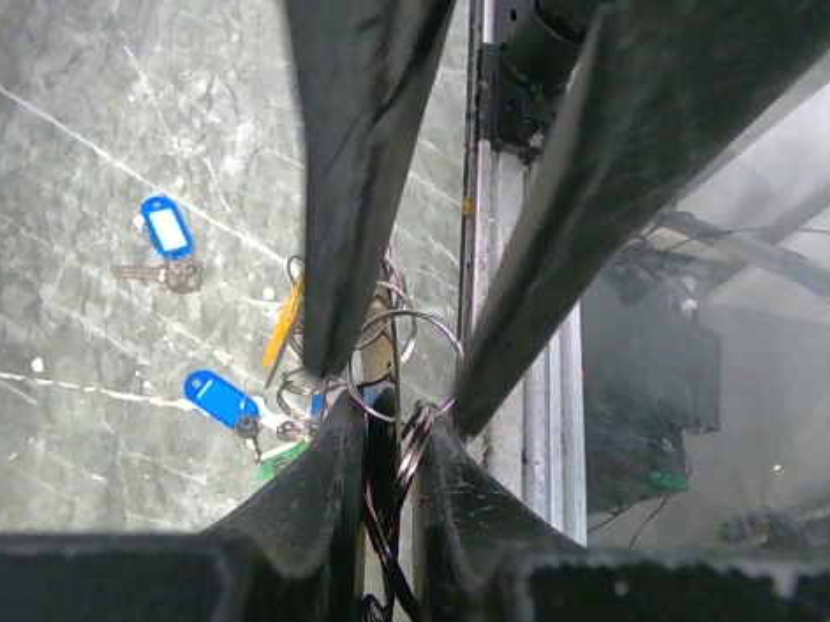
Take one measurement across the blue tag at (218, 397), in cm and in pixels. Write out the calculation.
Physical size ≈ 3.9 cm
Endpoints: (187, 377), (242, 413)
Apparent size = √((242 − 187)² + (413 − 377)²) = 66 px
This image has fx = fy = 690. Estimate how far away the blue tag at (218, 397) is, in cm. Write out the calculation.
Depth = focal length × physical size / apparent size = 690 × 3.9 / 66 = 40.8 cm
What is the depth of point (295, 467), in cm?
10.4
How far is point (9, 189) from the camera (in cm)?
42.4
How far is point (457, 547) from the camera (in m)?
0.074
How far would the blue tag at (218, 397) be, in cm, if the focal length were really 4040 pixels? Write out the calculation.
Depth = focal length × physical size / apparent size = 4040 × 3.9 / 66 = 238.7 cm
